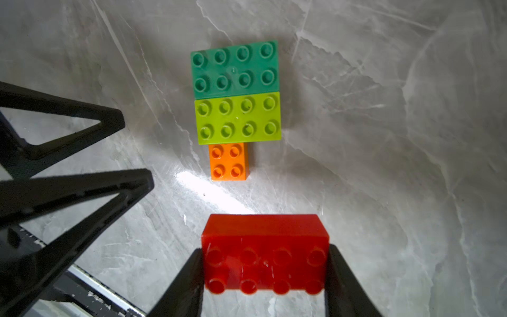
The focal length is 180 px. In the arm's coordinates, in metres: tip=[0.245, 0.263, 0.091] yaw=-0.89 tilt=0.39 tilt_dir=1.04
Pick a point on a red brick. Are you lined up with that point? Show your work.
Red brick: at (264, 252)
Spot straight below the gripper: (253, 259)
Gap right in the image: about 0.007 m
Gap up in the image: about 0.009 m
Image right, in the arm's axes = (cos(yaw), sin(yaw)) = (cos(-0.89), sin(-0.89)) = (0.629, -0.777)
Image up, in the arm's axes = (-sin(yaw), cos(yaw)) = (0.777, 0.629)
Move = gap right * image right + gap up * image up = 0.007 * (0.629, -0.777) + 0.009 * (0.777, 0.629) = (0.011, 0.000) m
Target = tip + move = (0.245, 0.263) + (0.011, 0.000) = (0.256, 0.263) m
Distance to move = sqrt(0.011^2 + 0.000^2) = 0.011 m
Lined up (within 0.02 m)? 0.011 < 0.02, so yes
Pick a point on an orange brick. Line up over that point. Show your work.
Orange brick: at (229, 161)
Spot straight below the gripper: (253, 259)
Gap right in the image: about -0.030 m
Gap up in the image: about 0.041 m
Image right, in the arm's axes = (cos(yaw), sin(yaw)) = (cos(-0.89), sin(-0.89)) = (0.629, -0.777)
Image up, in the arm's axes = (-sin(yaw), cos(yaw)) = (0.777, 0.629)
Move = gap right * image right + gap up * image up = -0.030 * (0.629, -0.777) + 0.041 * (0.777, 0.629) = (0.013, 0.049) m
Target = tip + move = (0.245, 0.263) + (0.013, 0.049) = (0.258, 0.312) m
Distance to move = sqrt(0.013^2 + 0.049^2) = 0.051 m
Lined up before the move (within 0.02 m)? 0.051 >= 0.02, so no
